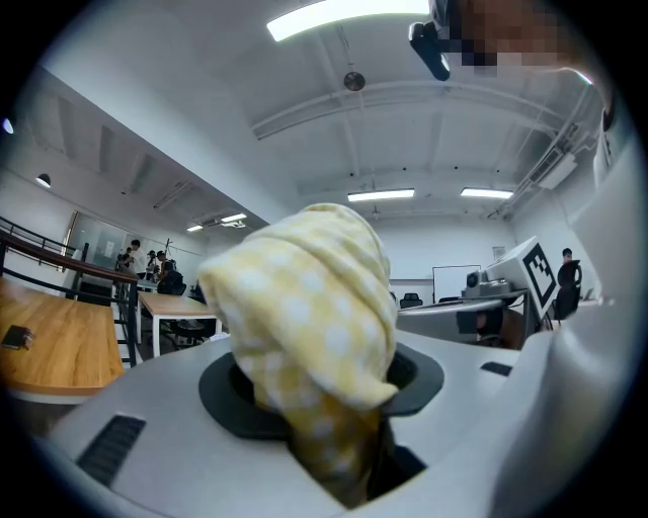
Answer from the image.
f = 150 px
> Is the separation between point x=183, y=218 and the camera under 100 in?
no
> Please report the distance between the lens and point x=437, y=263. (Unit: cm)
308.2 cm
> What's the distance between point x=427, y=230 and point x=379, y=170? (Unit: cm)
196.7 cm
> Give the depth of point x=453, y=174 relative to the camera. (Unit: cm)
219.3 cm
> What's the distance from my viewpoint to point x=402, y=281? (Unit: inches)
129.6 in
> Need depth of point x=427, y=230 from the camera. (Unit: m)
3.300 m
